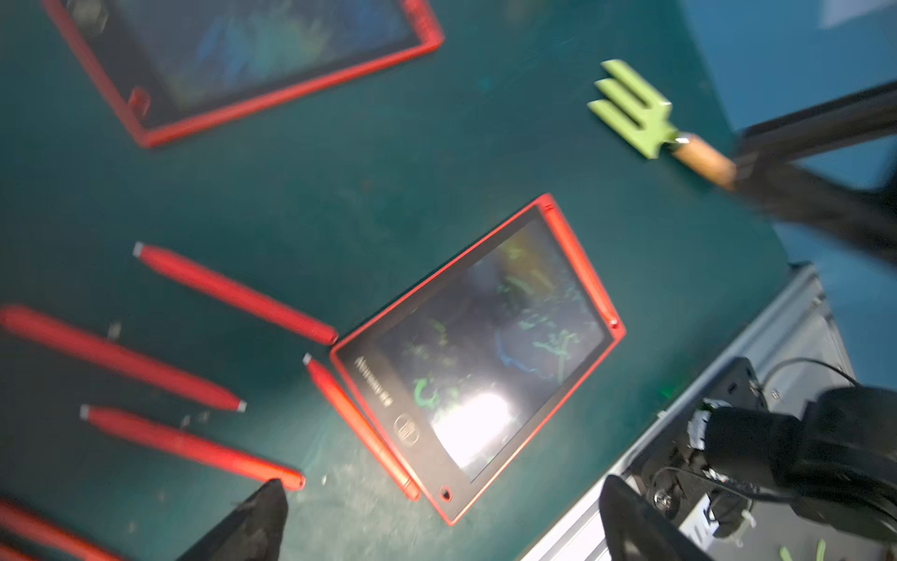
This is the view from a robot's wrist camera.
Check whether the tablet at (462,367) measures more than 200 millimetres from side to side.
No.
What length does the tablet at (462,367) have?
225 millimetres.
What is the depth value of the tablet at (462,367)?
237 millimetres.
